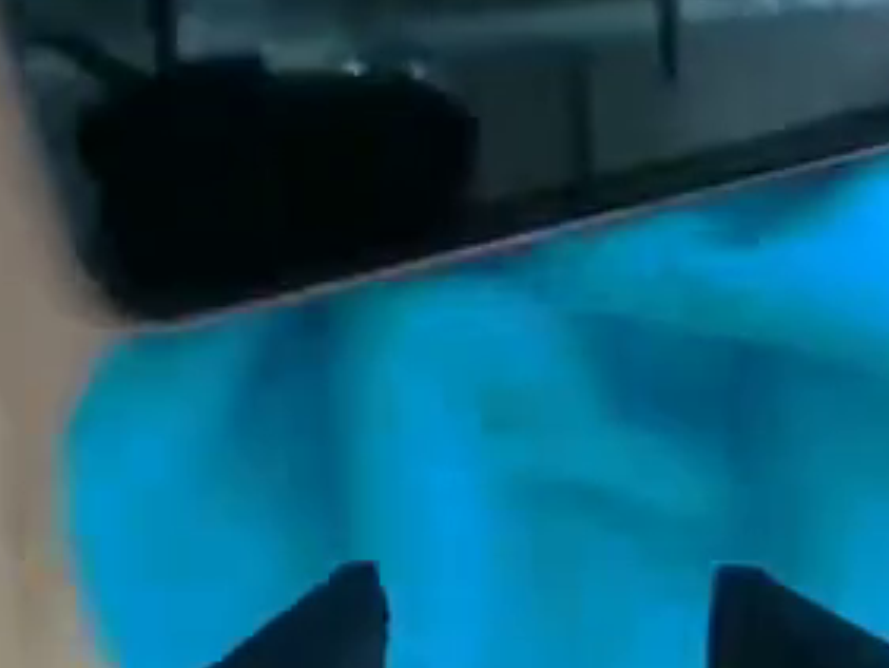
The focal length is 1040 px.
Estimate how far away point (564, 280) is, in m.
0.139
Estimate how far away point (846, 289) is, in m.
0.136
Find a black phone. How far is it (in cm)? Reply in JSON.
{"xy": [371, 77], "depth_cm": 13.7}
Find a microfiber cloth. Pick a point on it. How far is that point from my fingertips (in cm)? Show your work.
Where the fingertips would meet: pixel (577, 627), depth ≈ 10.9 cm
Microfiber cloth: pixel (865, 381), depth ≈ 13.9 cm
Forward = object depth − fingertip depth = 13.9 − 10.9 = 3.0 cm
Right of the fingertips ≈ 4.2 cm
Down from the fingertips ≈ -2.8 cm
Total distance = √(forward² + right² + down²) = √(3.0² + 4.2² + (-2.8)²) = 5.9 cm
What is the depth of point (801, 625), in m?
0.090
